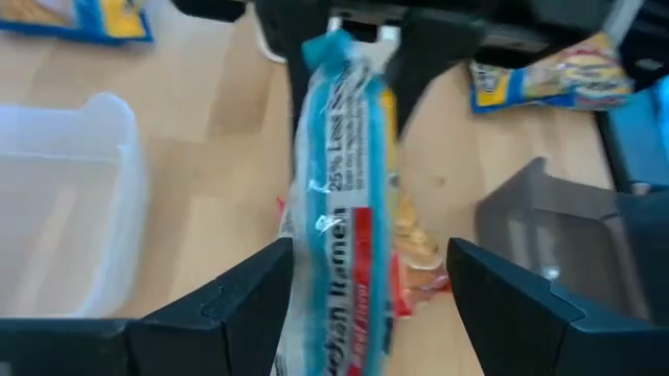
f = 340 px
Is the blue-banded noodle packet at (x=577, y=79) sitting left or right of the fingertips?
Answer:
right
how far to the Beef Flavor packet at (x=342, y=194) from the fingertips
Measure in m.
Answer:
0.023 m
What vertical jog, in the gripper frame, puts the fingertips in line with the blue-banded noodle packet at (x=577, y=79)? Measure in m.
Answer:
up by 0.044 m
How far is the blue-banded noodle packet at (x=577, y=79) beyond where the jaws currently end, along the gripper axis? Measure in m.
Answer:
0.342 m
